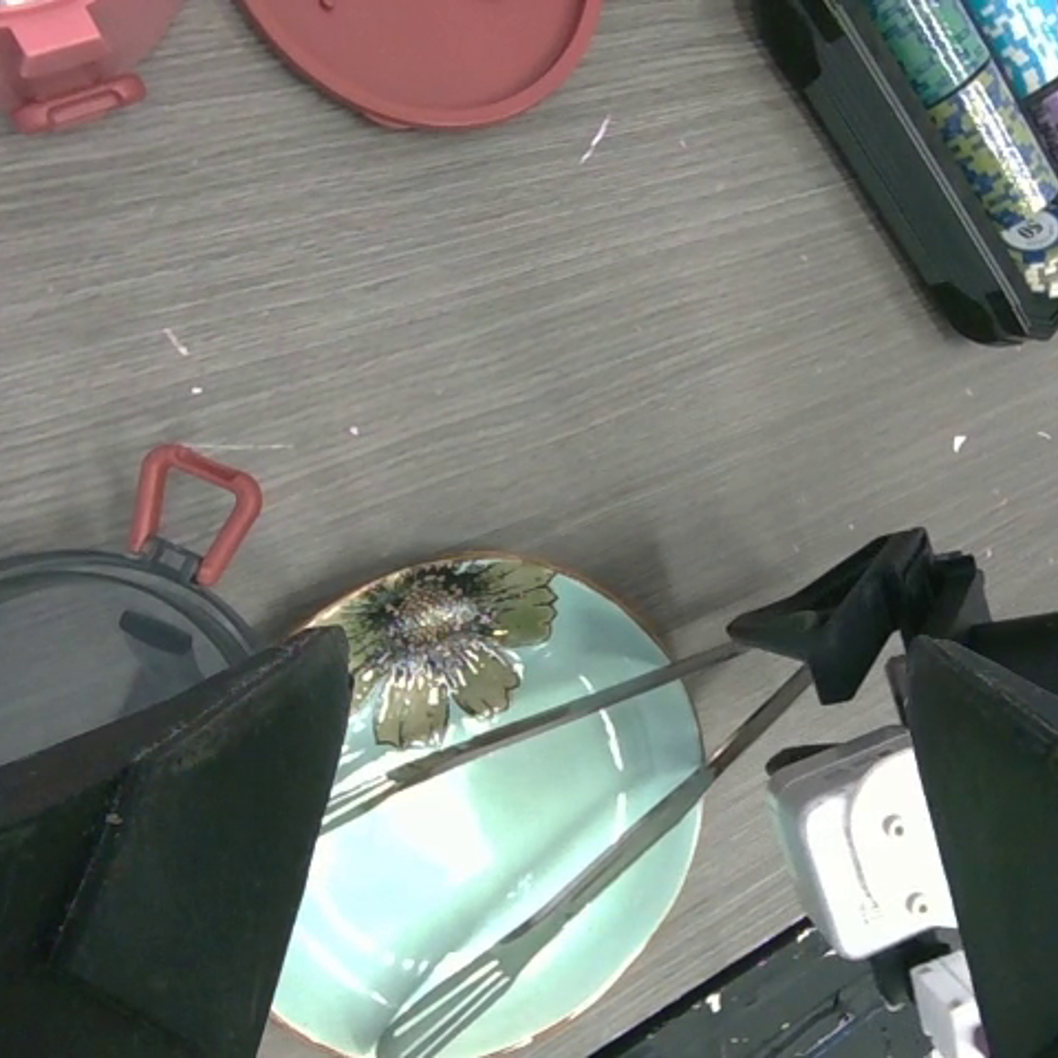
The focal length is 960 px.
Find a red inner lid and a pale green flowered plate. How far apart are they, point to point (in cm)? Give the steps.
Red inner lid: pixel (437, 65), depth ~ 36.3 cm
Pale green flowered plate: pixel (488, 638), depth ~ 37.9 cm
Gap across the image ~ 22.2 cm
Depth gap = 37.9 - 36.3 = 1.6 cm
Distance = sqrt(gap across the image**2 + depth gap**2) = sqrt(22.2**2 + 1.6**2) = 22.3 cm
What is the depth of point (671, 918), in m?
0.434
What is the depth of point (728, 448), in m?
0.435
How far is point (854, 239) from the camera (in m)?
0.463
